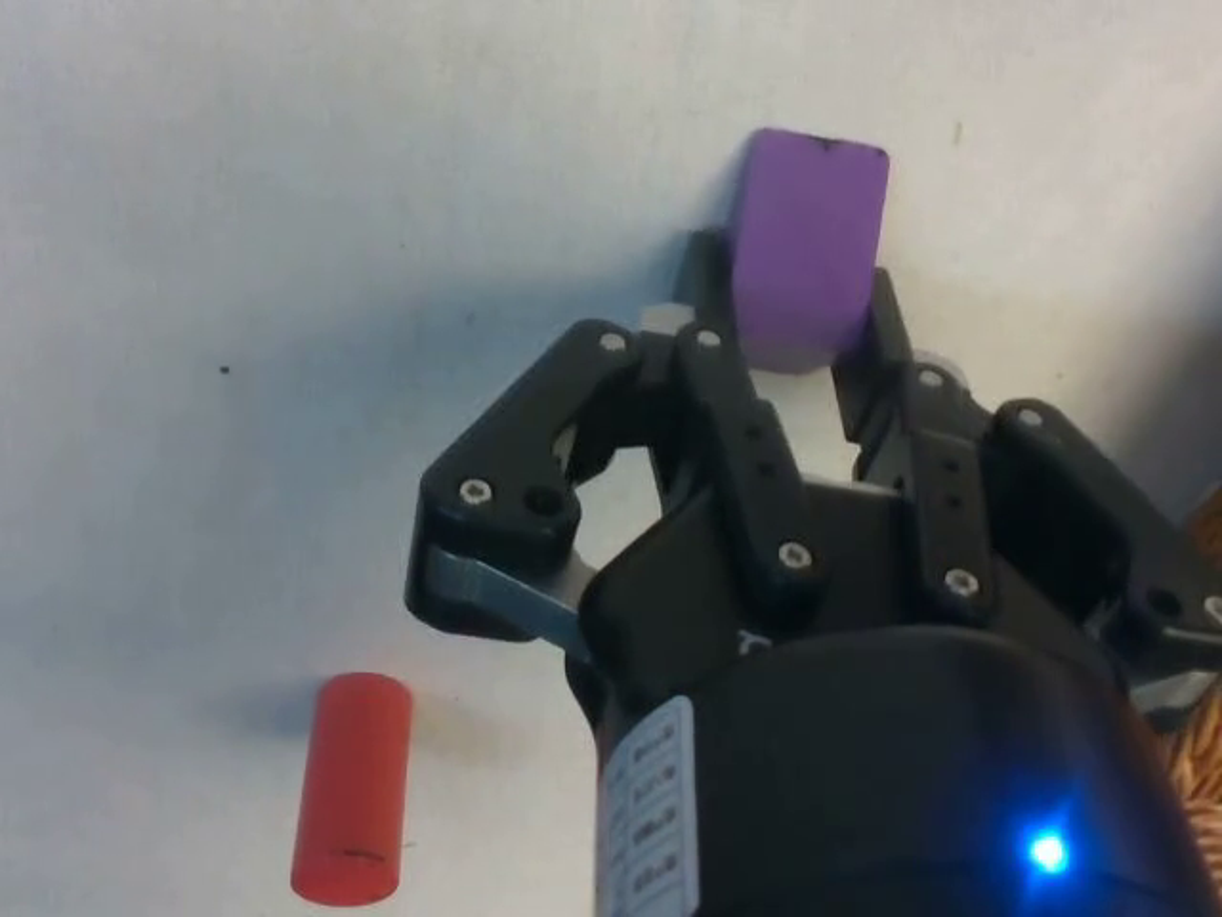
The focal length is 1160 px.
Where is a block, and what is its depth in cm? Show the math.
Position in the image: (812, 251)
Edge pixels: (783, 373), (819, 137)
Size in pixels = √((819 - 783)² + (373 - 137)²) = 239 px
True size ≈ 5.4 cm
Distance from the camera = focal length × true size / size in pixels = 1160 × 5.4 / 239 = 26.2 cm
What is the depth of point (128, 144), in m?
0.230
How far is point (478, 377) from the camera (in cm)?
27.4
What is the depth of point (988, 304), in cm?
26.7
